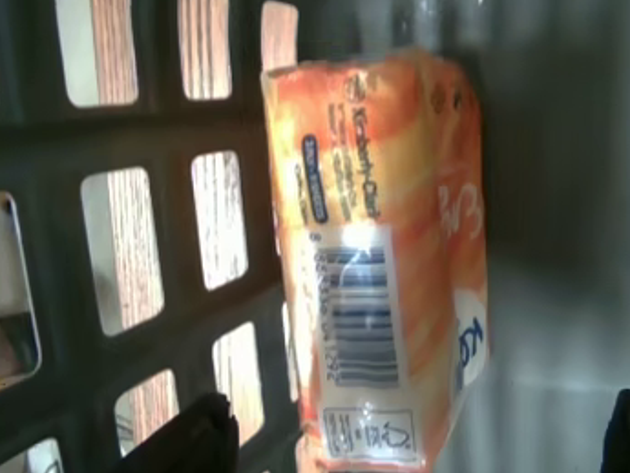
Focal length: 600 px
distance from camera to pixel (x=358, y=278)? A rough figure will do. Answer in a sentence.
Relative to the camera, pixel (x=358, y=278) sits at a depth of 0.10 meters.
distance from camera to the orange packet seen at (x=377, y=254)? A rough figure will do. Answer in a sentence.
Relative to the camera, the orange packet seen at (x=377, y=254) sits at a depth of 0.10 meters.
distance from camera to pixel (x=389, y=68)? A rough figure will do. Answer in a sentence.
Relative to the camera, pixel (x=389, y=68) sits at a depth of 0.09 meters.
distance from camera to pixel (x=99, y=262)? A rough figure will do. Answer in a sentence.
Relative to the camera, pixel (x=99, y=262) sits at a depth of 0.09 meters.
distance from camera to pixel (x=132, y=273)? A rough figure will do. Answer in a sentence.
Relative to the camera, pixel (x=132, y=273) sits at a depth of 0.10 meters.
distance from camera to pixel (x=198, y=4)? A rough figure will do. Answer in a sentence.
Relative to the camera, pixel (x=198, y=4) sits at a depth of 0.10 meters.
